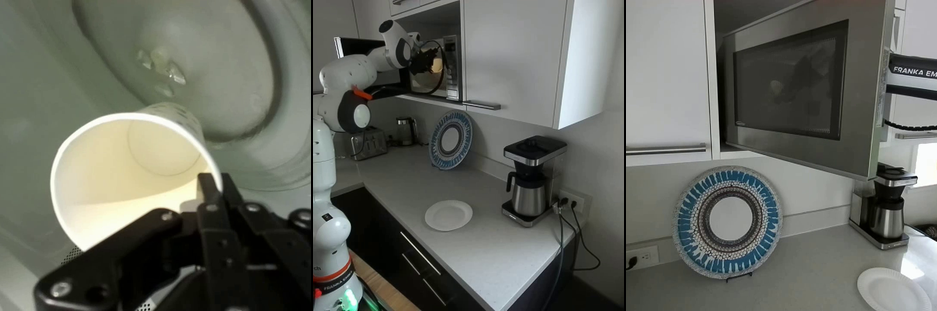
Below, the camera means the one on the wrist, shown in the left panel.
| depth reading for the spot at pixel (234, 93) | 220 mm. |
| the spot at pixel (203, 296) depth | 80 mm. |
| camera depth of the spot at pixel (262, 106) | 212 mm. |
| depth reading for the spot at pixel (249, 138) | 250 mm. |
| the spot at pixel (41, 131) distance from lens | 374 mm. |
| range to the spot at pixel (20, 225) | 372 mm. |
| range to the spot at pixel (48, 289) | 83 mm. |
